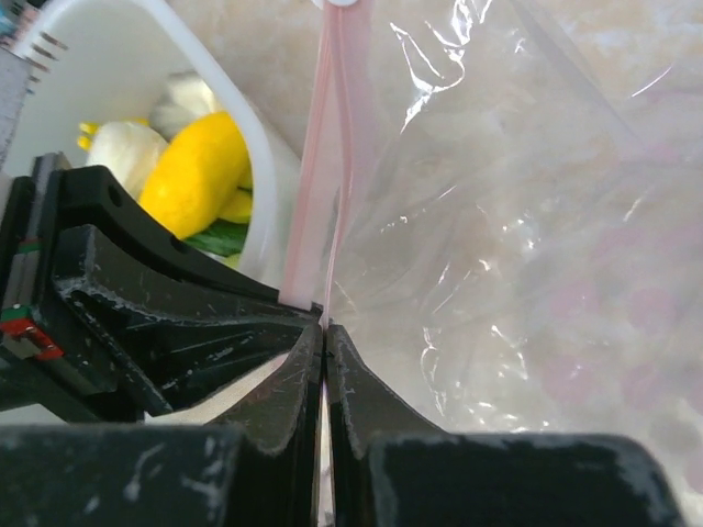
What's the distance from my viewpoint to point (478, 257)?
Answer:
Around 34.4 centimeters
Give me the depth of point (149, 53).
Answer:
Around 37.8 centimeters
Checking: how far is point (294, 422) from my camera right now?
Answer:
Around 7.5 centimeters
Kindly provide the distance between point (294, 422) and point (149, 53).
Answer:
Around 39.2 centimeters
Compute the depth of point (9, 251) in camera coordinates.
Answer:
Around 13.3 centimeters
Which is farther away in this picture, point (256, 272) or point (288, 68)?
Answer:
Point (288, 68)
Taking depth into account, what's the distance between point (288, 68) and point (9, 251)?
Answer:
Around 34.3 centimeters
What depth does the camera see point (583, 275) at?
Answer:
Around 31.5 centimeters
